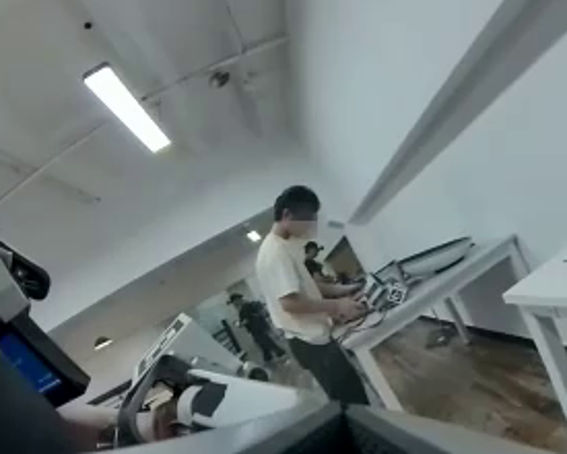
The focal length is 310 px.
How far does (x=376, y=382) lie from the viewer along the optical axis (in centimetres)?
110.4

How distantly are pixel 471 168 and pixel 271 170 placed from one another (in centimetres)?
279.5

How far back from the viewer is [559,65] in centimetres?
68.7

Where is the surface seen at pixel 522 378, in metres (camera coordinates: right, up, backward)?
(1.207, -0.781, -1.189)

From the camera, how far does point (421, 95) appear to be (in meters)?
1.274

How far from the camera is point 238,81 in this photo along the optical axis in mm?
3043

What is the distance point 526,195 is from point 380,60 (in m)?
0.979

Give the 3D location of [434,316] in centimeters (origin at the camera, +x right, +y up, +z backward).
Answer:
(142.9, -86.2, -266.9)

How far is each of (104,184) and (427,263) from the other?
12.581 feet

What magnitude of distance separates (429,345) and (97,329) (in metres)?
4.642

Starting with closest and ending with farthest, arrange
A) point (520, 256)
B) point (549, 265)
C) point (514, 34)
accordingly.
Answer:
point (549, 265) → point (514, 34) → point (520, 256)

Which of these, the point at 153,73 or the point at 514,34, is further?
the point at 153,73

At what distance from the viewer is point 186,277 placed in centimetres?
451.8

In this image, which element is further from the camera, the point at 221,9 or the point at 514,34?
the point at 221,9

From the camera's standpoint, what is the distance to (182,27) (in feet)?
7.407

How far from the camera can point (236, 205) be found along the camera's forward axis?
3874mm

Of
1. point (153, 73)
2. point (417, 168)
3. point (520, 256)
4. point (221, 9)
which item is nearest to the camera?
point (520, 256)

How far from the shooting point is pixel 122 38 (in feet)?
6.962

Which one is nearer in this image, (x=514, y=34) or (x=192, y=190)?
(x=514, y=34)

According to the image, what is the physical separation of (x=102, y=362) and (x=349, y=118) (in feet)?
15.776

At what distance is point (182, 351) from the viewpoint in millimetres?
220

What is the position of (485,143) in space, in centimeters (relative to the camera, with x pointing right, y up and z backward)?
(88.3, 39.4, -118.7)

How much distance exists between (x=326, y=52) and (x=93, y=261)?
12.254ft
